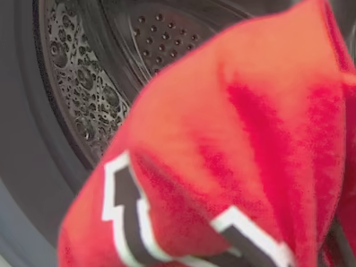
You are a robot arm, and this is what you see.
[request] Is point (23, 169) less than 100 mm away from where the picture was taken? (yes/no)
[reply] No.
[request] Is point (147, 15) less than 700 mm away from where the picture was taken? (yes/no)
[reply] Yes.
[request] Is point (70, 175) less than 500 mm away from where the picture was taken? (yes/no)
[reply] Yes.
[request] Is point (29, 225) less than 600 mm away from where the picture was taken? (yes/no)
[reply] Yes.
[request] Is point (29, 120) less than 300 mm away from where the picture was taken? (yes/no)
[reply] Yes.
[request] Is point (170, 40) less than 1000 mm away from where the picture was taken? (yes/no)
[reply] Yes.
